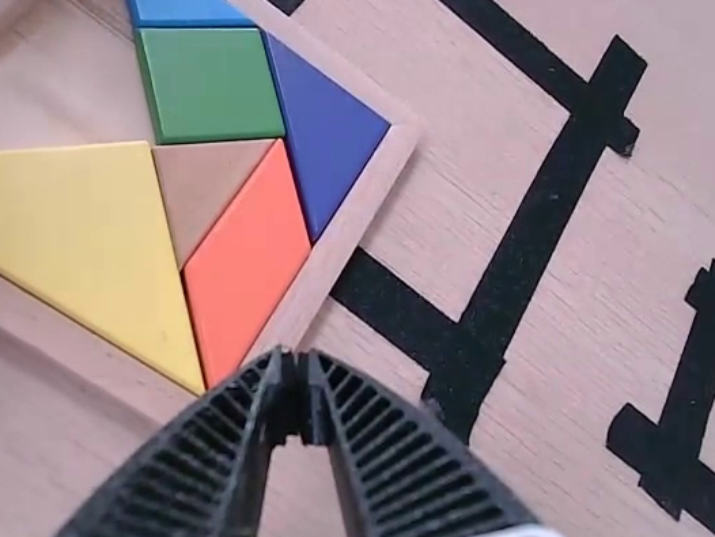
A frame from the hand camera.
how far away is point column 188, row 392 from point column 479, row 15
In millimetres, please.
Best guess: 176 millimetres.
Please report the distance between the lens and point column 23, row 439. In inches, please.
Close to 5.5 inches.
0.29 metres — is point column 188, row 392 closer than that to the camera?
yes
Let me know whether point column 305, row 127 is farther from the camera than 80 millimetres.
yes
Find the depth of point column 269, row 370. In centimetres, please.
Its depth is about 11.9 centimetres.
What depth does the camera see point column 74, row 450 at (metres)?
0.142 metres, roughly.
